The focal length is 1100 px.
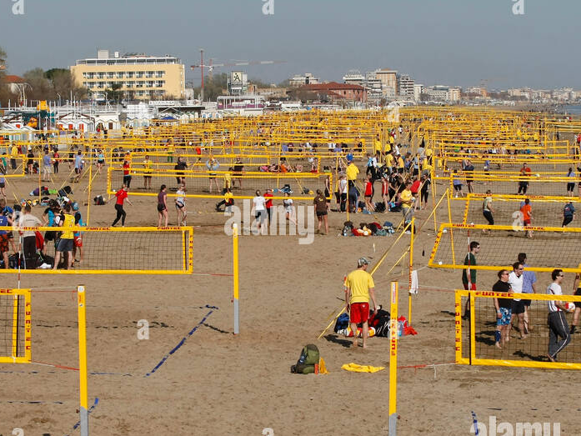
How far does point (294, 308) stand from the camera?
62.0 feet

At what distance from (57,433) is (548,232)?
71.6 feet

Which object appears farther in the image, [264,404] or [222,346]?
[222,346]

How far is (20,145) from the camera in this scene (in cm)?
5631

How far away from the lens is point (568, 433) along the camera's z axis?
1164 centimetres

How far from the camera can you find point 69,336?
16.4 metres

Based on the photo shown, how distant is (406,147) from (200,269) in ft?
178

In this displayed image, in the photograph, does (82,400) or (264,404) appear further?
(264,404)

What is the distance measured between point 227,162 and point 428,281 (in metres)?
27.1

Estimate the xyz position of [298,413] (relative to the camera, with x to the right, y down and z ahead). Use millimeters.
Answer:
(95, 2230, 12473)

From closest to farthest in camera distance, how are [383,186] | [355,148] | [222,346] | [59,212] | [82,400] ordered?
[82,400] < [222,346] < [59,212] < [383,186] < [355,148]

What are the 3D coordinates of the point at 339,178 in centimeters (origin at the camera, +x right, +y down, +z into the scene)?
(164, -131, 3699)

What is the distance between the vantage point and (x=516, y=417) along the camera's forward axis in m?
12.2

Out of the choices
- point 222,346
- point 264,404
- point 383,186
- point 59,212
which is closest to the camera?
point 264,404

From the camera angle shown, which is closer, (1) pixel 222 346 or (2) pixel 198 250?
(1) pixel 222 346

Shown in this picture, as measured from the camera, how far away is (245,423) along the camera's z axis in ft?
39.7

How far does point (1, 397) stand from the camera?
508 inches

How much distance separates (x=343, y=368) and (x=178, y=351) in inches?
97.2

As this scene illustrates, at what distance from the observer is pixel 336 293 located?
20.5 meters

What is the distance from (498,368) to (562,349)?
3.67ft

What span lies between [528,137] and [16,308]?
59.8m

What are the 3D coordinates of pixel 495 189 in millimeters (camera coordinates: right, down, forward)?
(8423, -1158, 45533)

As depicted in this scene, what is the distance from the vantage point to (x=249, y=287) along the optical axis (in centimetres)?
2106
